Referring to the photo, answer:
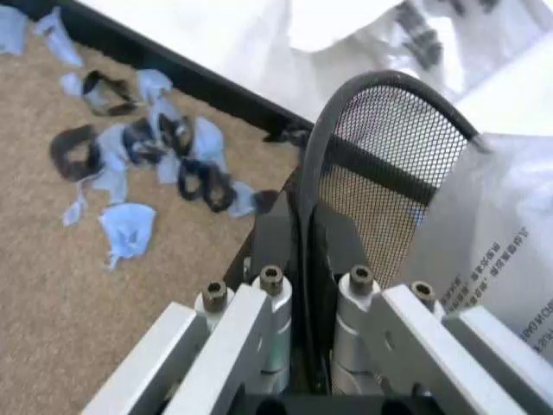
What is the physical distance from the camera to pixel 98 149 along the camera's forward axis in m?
0.37

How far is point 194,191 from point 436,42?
354 mm

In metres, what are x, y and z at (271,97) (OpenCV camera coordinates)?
(-0.007, -0.137, 0.464)

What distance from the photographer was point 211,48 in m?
0.40

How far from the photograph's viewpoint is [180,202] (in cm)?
40.1

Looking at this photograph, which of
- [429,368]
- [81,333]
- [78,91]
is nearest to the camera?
[429,368]

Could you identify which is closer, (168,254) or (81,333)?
(81,333)

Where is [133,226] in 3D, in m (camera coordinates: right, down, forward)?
(-0.182, 0.018, 0.359)

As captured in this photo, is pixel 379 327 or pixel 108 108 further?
pixel 108 108

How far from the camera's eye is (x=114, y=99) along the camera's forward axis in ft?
1.29

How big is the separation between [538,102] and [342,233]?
0.54 meters

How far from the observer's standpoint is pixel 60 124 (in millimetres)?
355

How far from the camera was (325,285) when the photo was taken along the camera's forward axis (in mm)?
94

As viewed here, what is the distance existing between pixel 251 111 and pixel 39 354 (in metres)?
0.36

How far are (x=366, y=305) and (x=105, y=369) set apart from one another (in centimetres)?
33.4

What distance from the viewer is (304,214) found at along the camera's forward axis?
0.397 feet

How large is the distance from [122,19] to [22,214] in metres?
0.22

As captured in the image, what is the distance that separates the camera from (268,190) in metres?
0.48

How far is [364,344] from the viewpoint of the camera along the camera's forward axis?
0.09 m

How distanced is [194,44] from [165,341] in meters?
0.40

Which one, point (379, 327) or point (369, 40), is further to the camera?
point (369, 40)

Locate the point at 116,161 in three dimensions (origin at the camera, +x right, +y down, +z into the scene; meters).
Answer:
(-0.213, -0.047, 0.373)

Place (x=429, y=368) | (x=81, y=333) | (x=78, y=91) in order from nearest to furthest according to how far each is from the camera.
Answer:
(x=429, y=368) < (x=81, y=333) < (x=78, y=91)
